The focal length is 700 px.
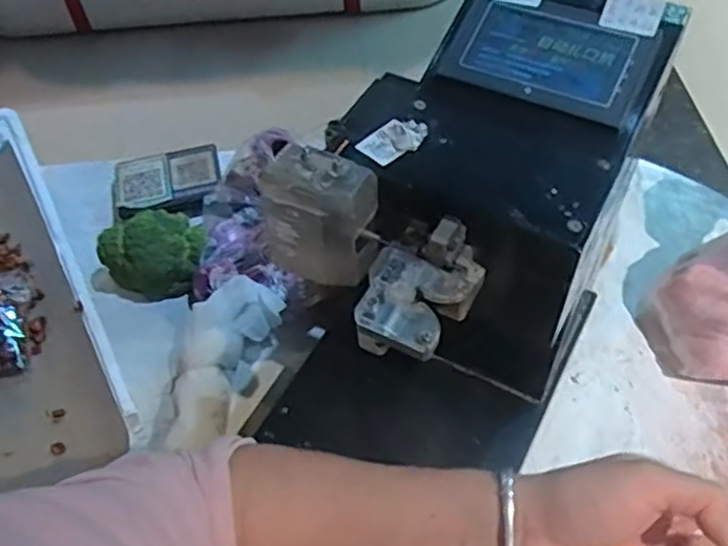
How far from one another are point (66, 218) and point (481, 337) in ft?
2.096

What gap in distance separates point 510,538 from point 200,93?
2.481 meters

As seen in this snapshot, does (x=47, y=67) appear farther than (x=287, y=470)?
Yes

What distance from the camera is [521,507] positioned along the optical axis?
0.350 metres

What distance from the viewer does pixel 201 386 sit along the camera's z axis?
74.8 cm

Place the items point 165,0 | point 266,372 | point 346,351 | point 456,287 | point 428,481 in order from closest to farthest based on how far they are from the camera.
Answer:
point 428,481, point 456,287, point 346,351, point 266,372, point 165,0

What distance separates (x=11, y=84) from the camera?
2384mm

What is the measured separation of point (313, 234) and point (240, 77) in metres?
2.271

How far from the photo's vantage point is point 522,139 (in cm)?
47.6

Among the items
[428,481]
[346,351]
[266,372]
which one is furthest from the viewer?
[266,372]

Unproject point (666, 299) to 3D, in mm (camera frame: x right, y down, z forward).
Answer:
(331, 29, 760)

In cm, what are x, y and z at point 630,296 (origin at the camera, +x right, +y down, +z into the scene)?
(32.6, 2.9, 84.7)

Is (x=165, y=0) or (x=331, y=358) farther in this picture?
(x=165, y=0)

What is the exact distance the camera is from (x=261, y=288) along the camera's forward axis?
2.723 ft

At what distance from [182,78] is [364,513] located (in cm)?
244.7

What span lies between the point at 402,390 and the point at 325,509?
36.2cm

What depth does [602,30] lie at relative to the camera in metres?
0.485

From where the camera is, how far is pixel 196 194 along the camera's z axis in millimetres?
935

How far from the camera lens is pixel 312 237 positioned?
1.569ft

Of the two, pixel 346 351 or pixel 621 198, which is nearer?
pixel 346 351

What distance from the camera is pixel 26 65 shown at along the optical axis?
96.43 inches

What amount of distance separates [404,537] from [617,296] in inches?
22.22

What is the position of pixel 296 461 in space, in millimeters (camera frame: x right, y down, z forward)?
(-40, 111, 413)
